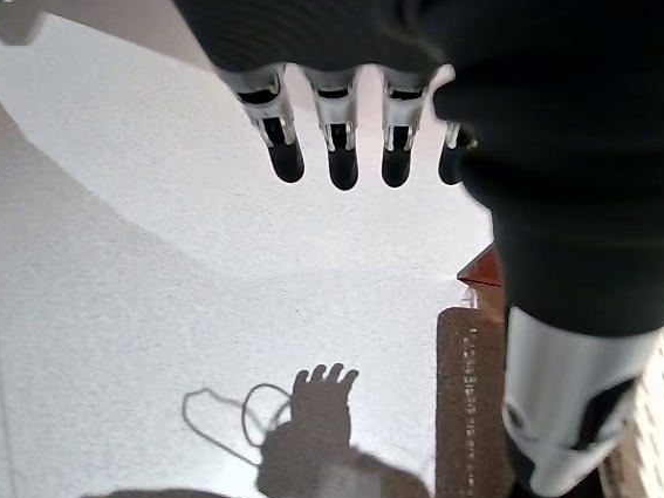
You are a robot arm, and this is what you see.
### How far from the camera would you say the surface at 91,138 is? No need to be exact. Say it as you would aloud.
Seventy centimetres.

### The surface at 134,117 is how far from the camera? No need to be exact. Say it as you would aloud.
Seventy-four centimetres.

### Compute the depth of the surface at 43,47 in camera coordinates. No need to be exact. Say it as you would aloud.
Eighty-two centimetres.

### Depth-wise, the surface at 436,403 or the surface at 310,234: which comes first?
The surface at 436,403.

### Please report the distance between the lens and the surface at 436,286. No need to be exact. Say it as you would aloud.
Sixty-one centimetres.

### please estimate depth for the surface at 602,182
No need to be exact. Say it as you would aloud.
Five centimetres.

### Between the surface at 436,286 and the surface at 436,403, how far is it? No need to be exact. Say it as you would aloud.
Nineteen centimetres.

